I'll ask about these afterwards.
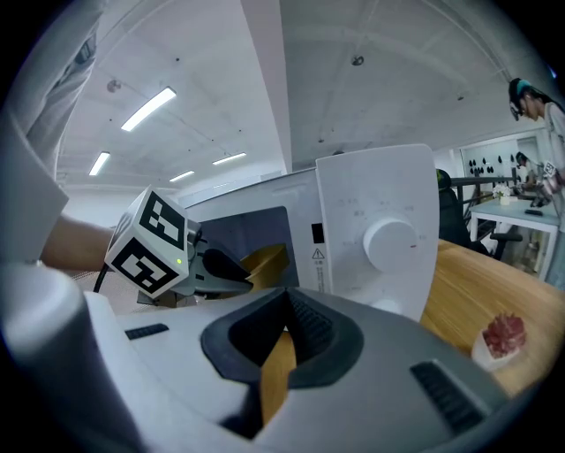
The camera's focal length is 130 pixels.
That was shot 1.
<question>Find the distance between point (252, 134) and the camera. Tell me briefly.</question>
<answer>The depth is 4.11 m.</answer>
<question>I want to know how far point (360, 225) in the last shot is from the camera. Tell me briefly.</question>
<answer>Depth: 0.10 m.</answer>
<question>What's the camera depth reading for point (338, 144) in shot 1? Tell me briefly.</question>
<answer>Roughly 5.00 m from the viewpoint.</answer>
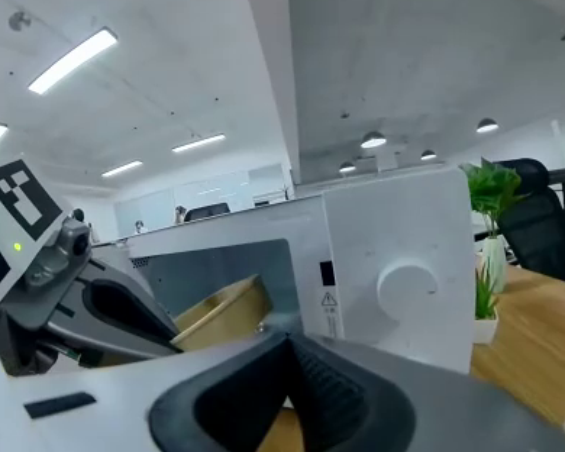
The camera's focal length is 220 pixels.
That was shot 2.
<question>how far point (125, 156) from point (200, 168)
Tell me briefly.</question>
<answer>~2.26 m</answer>
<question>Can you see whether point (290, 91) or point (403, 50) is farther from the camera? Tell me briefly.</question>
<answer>I'd go with point (403, 50).</answer>
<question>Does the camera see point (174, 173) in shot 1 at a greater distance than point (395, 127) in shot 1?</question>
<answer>Yes.</answer>
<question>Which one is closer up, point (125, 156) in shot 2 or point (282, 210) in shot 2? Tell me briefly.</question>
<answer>Point (282, 210) in shot 2 sits closer.</answer>
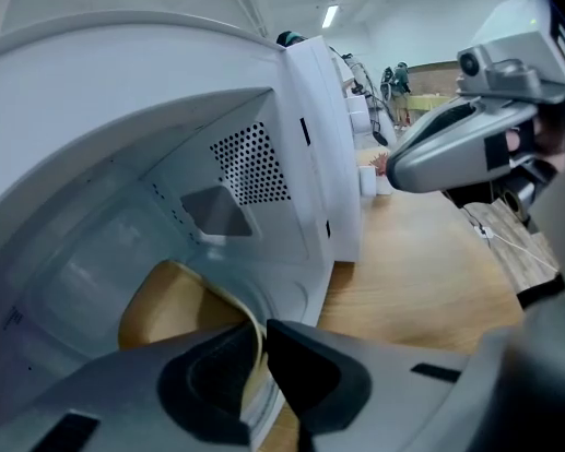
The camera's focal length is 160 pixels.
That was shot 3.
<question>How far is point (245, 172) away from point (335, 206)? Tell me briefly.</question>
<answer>Close to 0.10 m.</answer>
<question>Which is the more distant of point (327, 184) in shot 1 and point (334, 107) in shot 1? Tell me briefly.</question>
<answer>Point (334, 107) in shot 1 is further away.</answer>
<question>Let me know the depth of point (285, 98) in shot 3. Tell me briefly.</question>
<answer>About 0.10 m.</answer>
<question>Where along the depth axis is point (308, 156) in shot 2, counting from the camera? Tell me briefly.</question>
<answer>6.95 m.</answer>
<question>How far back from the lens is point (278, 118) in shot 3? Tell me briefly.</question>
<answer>That's 0.10 m.</answer>
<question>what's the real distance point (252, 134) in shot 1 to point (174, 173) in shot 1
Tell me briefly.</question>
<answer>3.89 m or so.</answer>
